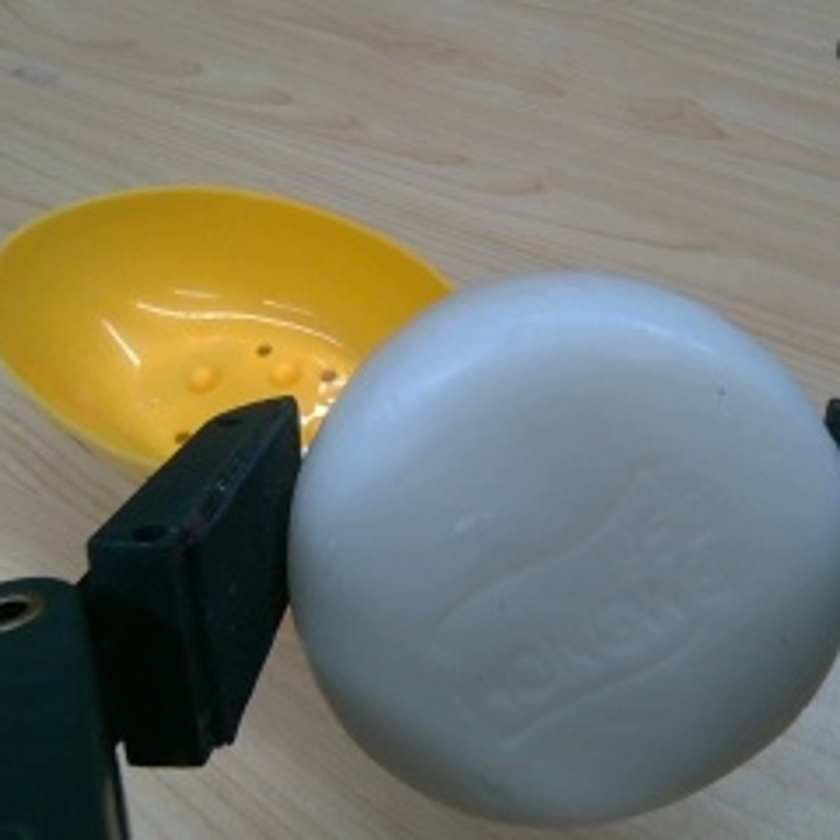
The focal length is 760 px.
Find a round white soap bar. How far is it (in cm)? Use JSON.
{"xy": [575, 523], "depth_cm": 7.7}
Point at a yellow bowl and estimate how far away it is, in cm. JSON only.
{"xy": [183, 302], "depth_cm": 20.2}
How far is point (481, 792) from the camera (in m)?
0.081
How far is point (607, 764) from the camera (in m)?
0.080
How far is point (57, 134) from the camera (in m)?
0.300
